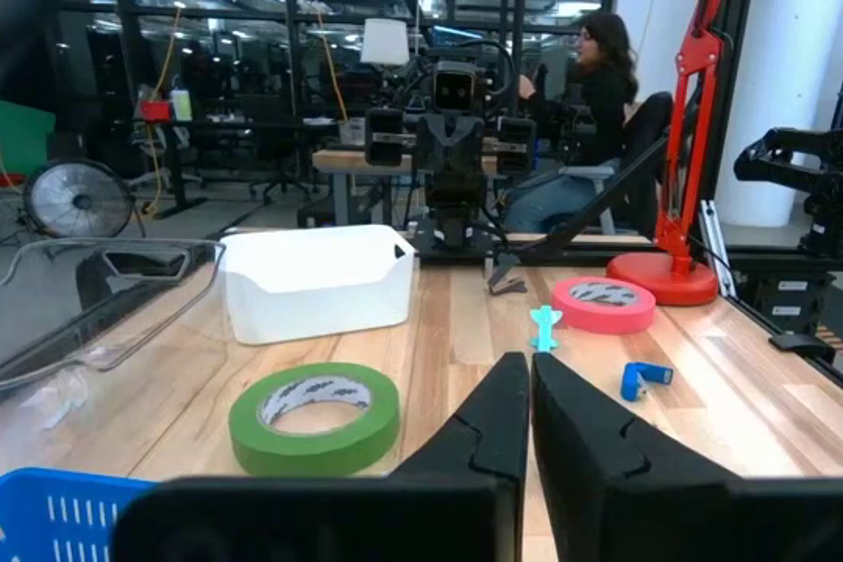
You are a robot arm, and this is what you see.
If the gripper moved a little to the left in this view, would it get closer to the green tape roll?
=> yes
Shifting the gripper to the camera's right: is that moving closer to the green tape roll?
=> no
